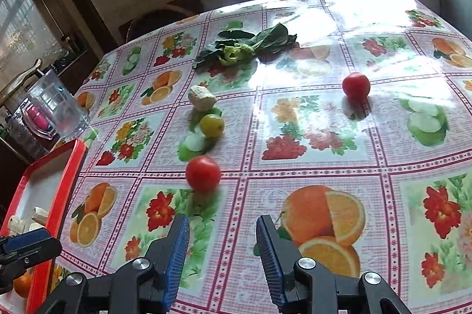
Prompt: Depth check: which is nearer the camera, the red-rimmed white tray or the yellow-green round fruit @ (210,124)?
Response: yellow-green round fruit

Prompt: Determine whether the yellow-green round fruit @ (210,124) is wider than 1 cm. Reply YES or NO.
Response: YES

